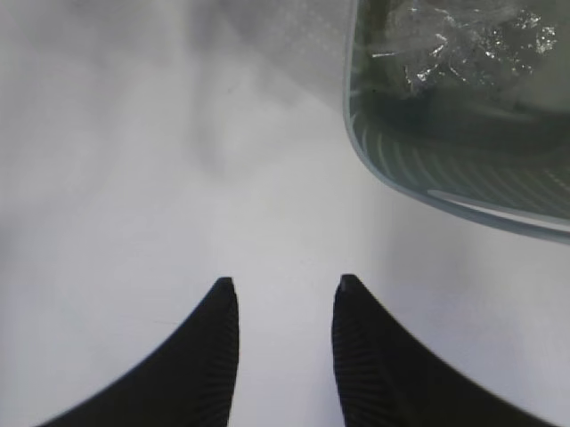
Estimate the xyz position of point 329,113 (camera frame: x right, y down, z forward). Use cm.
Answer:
(2.3, -4.7, 24.3)

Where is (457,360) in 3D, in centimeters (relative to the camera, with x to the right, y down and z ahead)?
(10.2, 9.9, 26.5)

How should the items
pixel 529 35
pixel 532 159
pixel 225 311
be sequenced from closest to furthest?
1. pixel 225 311
2. pixel 529 35
3. pixel 532 159

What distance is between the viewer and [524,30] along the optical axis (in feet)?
0.672

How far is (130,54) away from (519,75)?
0.671 feet

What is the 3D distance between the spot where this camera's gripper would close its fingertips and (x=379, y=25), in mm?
134

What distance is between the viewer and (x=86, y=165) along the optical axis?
25.7 cm

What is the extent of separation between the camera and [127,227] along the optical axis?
0.861ft

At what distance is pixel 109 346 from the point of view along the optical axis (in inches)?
10.93

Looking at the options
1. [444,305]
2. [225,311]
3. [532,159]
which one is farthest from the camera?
[444,305]

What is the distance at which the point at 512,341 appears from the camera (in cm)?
26.0

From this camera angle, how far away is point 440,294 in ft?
0.847

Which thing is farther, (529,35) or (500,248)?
(500,248)

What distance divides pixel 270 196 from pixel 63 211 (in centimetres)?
12.4

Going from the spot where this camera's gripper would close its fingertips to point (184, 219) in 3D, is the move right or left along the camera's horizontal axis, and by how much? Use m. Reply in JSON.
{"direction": "left", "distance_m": 0.060}

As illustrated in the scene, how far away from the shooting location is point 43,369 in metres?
0.284

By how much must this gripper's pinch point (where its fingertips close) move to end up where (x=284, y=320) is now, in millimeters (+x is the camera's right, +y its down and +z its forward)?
(0, 50, 146)

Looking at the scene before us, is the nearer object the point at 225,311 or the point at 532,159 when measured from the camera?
the point at 225,311

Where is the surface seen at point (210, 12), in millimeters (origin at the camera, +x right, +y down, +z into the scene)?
(-41, -99, 237)

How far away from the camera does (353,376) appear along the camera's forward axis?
3.74 inches

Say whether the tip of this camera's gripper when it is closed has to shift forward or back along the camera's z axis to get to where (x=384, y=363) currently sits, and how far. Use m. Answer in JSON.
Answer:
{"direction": "back", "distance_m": 0.045}

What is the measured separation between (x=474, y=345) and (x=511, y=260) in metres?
0.056

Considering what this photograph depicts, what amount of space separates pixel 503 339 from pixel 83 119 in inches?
10.88

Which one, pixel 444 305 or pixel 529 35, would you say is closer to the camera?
pixel 529 35

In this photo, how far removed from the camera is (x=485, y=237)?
250 millimetres

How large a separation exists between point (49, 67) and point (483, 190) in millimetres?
235

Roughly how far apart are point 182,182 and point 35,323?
0.437 feet
